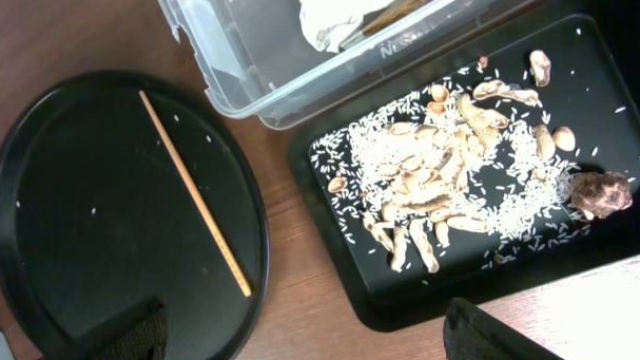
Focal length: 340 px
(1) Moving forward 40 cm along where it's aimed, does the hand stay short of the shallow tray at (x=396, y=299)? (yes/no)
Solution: No.
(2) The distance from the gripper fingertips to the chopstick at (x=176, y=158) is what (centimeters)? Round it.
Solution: 30 cm.
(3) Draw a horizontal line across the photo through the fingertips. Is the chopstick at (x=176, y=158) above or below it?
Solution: Above.
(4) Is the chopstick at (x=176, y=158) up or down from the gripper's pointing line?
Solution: Down.
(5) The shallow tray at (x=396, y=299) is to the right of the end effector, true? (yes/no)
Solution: Yes.
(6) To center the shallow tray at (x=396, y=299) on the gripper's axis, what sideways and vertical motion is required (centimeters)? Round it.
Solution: Right by 8 cm, then down by 15 cm.
